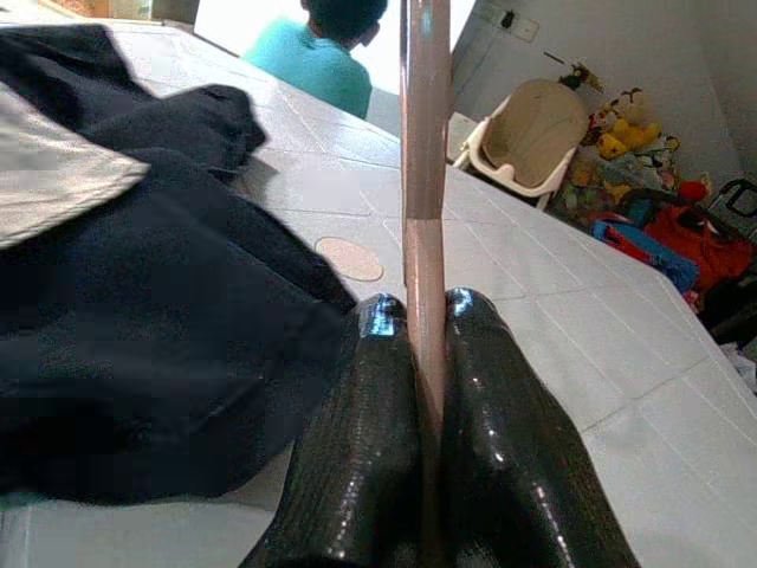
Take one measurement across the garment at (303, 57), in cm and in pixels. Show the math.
Actual size ≈ 23.4 cm
Opposite edges: (262, 36), (370, 92)
Apparent size = √((370 - 262)² + (92 - 36)²) = 122 px
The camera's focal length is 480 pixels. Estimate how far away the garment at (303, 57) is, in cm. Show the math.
Distance from the camera = focal length × actual size / apparent size = 480 × 23.4 / 122 = 92.1 cm
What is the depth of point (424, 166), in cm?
9.3
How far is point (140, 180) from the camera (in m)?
0.204
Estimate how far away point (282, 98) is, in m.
0.585
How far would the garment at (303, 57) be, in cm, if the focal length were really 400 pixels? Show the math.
Distance from the camera = focal length × actual size / apparent size = 400 × 23.4 / 122 = 76.7 cm
